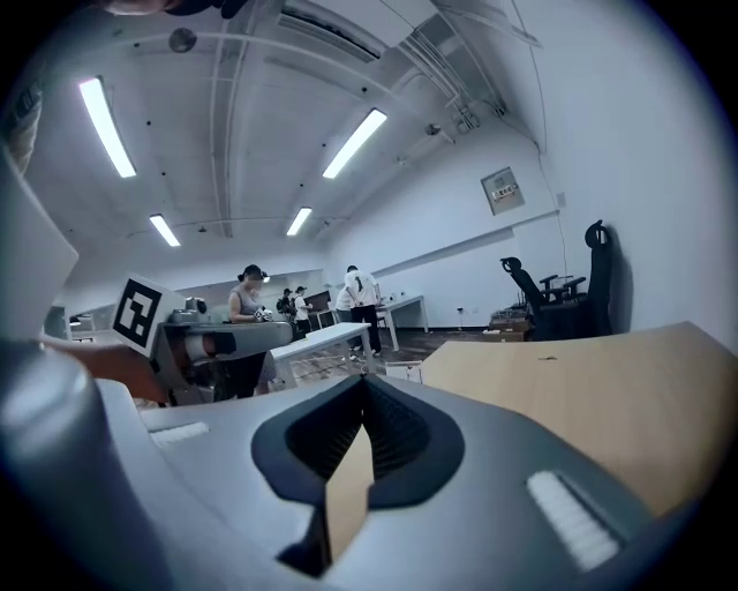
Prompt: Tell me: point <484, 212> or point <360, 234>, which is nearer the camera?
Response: point <484, 212>

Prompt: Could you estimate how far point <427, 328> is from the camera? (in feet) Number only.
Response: 10.5

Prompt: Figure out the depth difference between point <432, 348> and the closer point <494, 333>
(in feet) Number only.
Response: 1.5

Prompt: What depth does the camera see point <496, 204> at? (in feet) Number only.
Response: 6.2

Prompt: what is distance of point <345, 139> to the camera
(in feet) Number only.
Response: 7.0

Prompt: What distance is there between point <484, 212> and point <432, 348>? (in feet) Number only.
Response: 6.8

